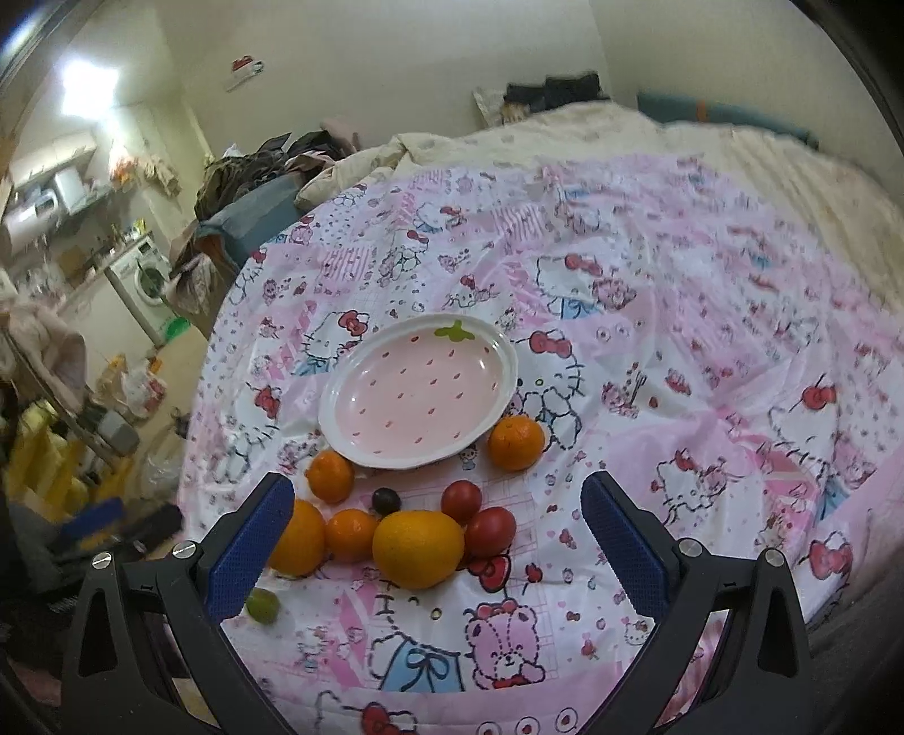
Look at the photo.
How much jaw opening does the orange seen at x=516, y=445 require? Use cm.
4
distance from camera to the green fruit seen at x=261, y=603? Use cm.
20
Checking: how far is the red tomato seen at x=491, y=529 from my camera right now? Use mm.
212
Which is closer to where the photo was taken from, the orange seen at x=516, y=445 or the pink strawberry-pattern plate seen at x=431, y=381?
orange
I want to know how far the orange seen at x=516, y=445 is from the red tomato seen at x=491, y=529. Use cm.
7
